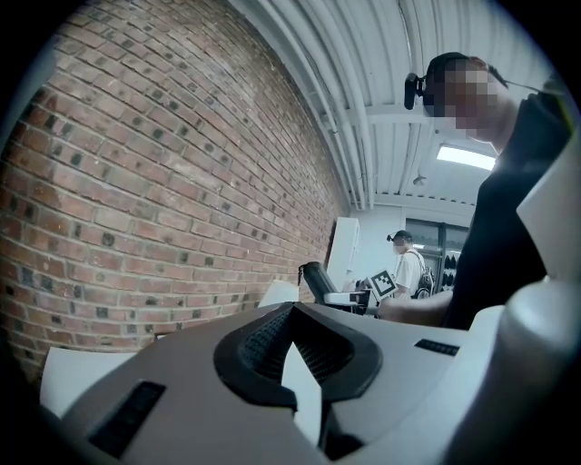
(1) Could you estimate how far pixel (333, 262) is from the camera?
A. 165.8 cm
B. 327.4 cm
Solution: A
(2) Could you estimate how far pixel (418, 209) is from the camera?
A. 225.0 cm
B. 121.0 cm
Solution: A
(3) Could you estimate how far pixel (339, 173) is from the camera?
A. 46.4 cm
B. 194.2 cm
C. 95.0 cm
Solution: B
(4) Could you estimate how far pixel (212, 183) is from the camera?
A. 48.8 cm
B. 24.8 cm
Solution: A
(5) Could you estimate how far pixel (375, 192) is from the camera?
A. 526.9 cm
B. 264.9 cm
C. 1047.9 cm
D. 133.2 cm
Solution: B
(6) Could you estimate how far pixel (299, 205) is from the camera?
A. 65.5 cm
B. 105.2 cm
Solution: B
